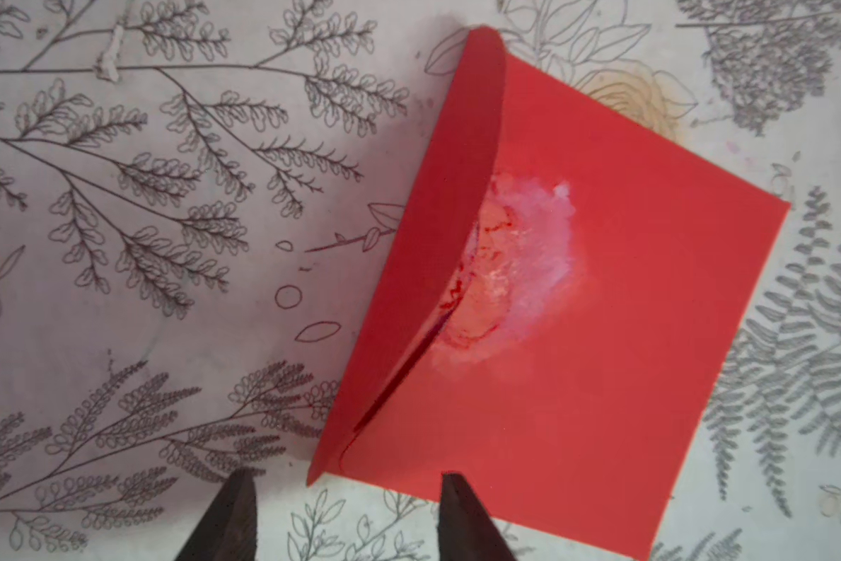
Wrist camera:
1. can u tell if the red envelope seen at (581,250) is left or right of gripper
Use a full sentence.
With respect to the fingers, the red envelope seen at (581,250) is located on the right.
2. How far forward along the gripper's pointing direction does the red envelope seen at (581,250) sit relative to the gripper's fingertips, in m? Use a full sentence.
Projected onto the approach axis, the distance from the fingertips to the red envelope seen at (581,250) comes to 0.047 m.
